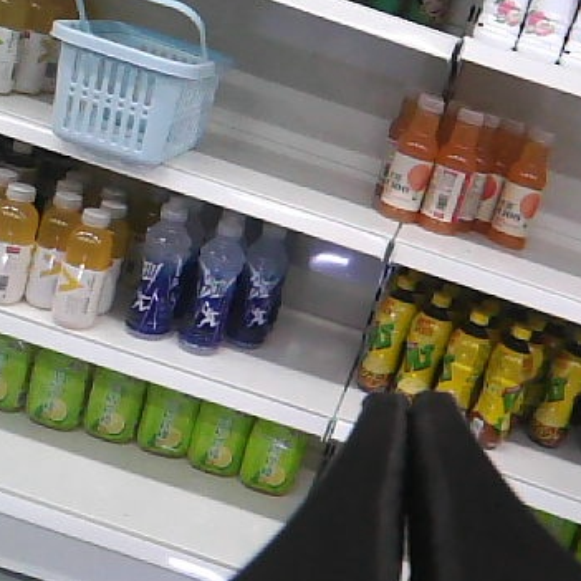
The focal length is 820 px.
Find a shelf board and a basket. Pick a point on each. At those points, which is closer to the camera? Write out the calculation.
Shelf board: pixel (288, 381), depth: about 130.4 cm
Basket: pixel (134, 88), depth: about 108.0 cm
Comparison: 108.0 < 130.4
Answer: basket
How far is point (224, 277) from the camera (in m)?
1.270
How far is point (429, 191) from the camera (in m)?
1.261
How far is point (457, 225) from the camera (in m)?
1.299
